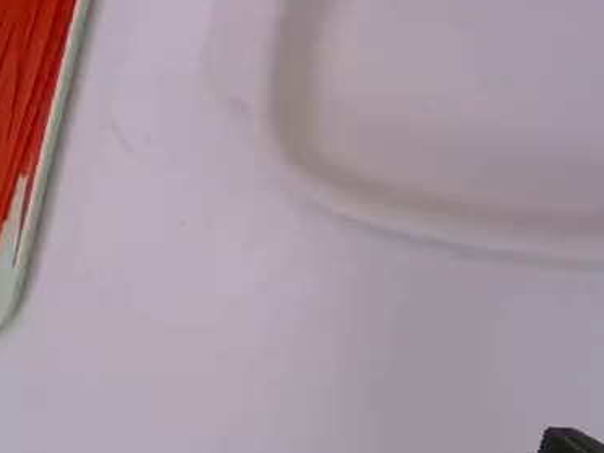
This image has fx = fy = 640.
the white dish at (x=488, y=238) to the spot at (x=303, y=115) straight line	10cm
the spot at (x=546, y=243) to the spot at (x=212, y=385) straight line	16cm
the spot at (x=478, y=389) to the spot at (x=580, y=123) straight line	12cm
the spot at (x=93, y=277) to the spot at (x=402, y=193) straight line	16cm
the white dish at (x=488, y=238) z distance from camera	26cm
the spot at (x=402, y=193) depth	29cm
